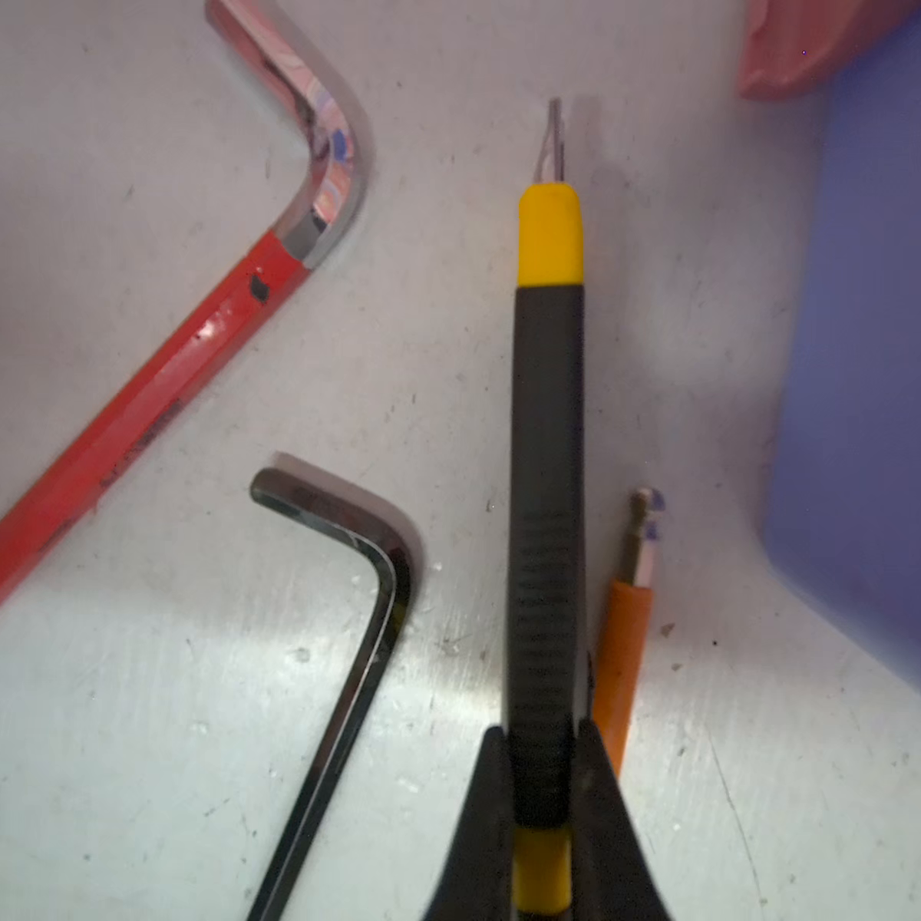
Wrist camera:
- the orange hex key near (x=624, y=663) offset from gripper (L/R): 23 millimeters to the right
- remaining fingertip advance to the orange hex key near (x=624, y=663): 28 millimeters
